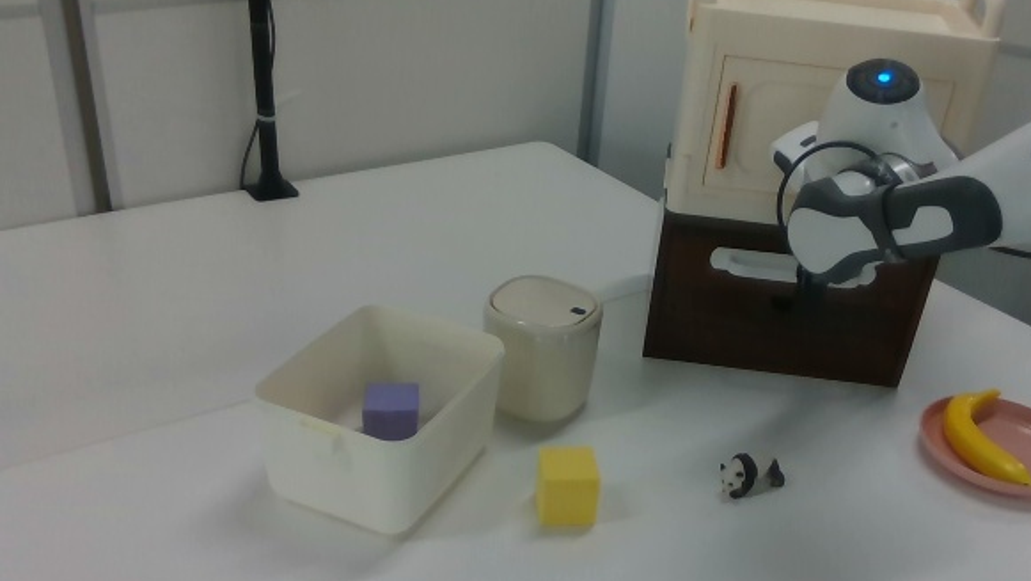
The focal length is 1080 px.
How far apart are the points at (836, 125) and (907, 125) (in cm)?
6.9
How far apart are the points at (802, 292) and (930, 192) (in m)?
0.361
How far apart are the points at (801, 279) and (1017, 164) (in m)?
0.446
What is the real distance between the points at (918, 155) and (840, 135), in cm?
8.0
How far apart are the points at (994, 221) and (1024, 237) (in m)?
0.028
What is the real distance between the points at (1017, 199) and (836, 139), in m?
0.265
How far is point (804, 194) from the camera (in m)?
1.025
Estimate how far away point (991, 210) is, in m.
0.844
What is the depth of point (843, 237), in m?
0.984
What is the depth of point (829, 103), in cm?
105.8
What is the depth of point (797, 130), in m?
1.188
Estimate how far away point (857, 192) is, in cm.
98.5
